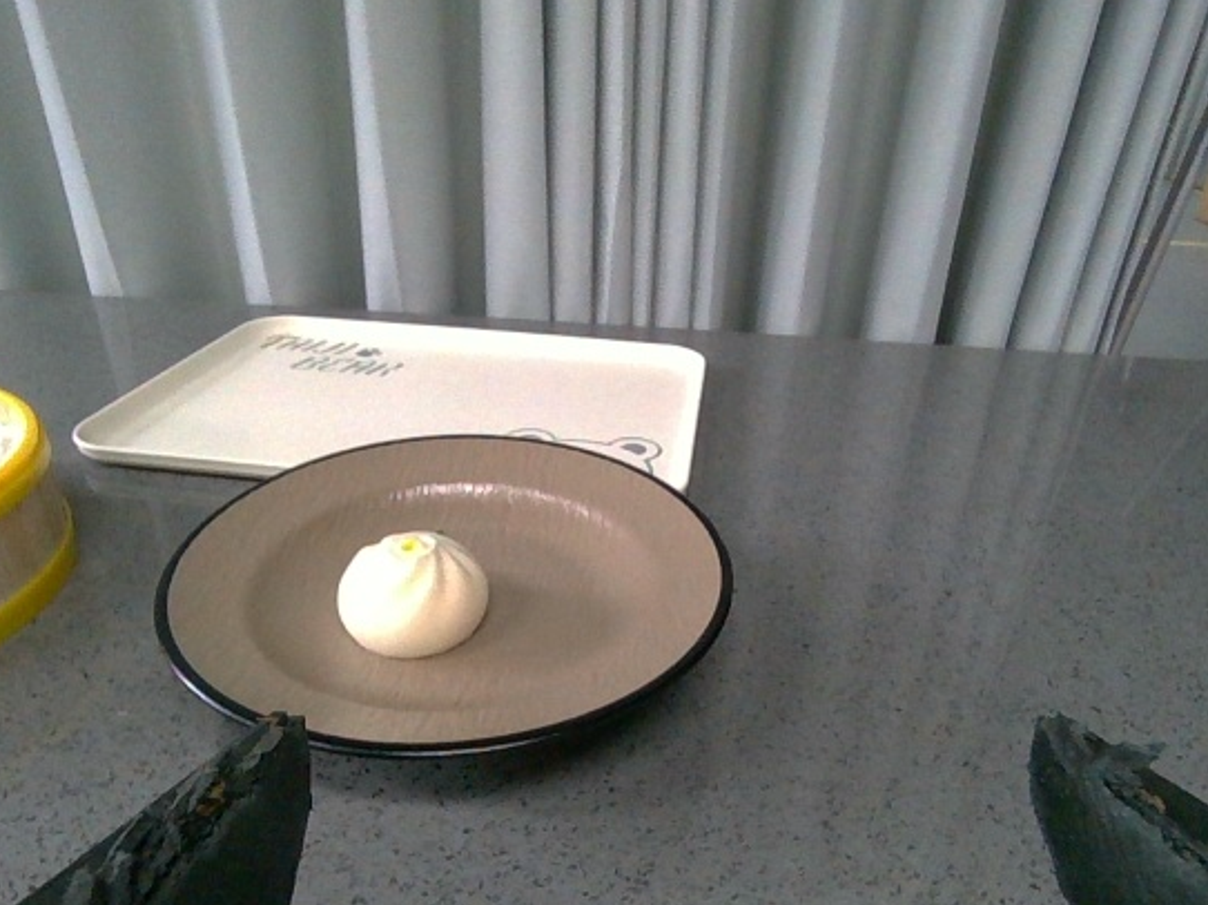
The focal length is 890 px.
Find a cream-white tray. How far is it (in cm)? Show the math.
Position in the image: (290, 391)
Edges: (131, 392), (699, 409)
Apparent size = sqrt((699 - 131)^2 + (409 - 392)^2) = 568 px
Real size: about 38.2 cm
Distance = focal length * real size / apparent size = 890 * 38.2 / 568 = 59.9 cm
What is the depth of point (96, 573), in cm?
42.4
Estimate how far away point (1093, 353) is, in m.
0.73
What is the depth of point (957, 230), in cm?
73.6
